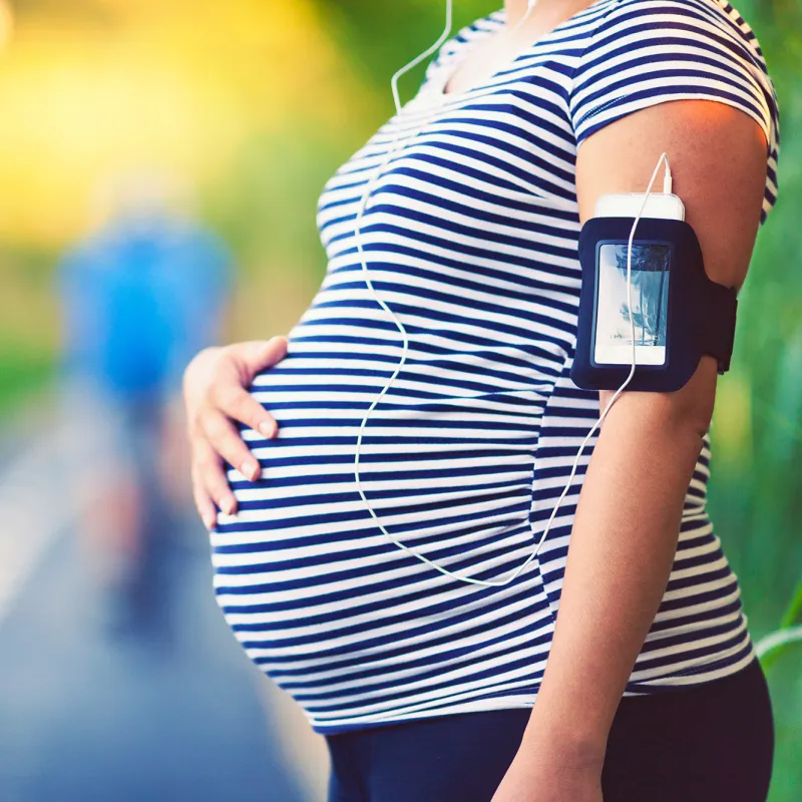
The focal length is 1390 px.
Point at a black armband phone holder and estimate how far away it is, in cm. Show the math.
Pixel: (657, 306)
Opposite edges: (633, 218), (661, 390)
Span in pixels = sqrt((661 - 633)**2 + (390 - 218)**2) = 174 px
Real span ~ 11.7 cm
Depth = focal length * real span / span in pixels = 1390 * 11.7 / 174 = 93.5 cm
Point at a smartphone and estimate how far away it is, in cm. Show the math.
Pixel: (640, 289)
Opposite edges: (626, 363), (642, 192)
Span in pixels = sqrt((642 - 626)**2 + (363 - 192)**2) = 172 px
Real span ~ 11.5 cm
Depth = focal length * real span / span in pixels = 1390 * 11.5 / 172 = 92.9 cm
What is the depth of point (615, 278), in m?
0.936
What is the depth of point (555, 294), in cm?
105.0
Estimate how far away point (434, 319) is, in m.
1.059
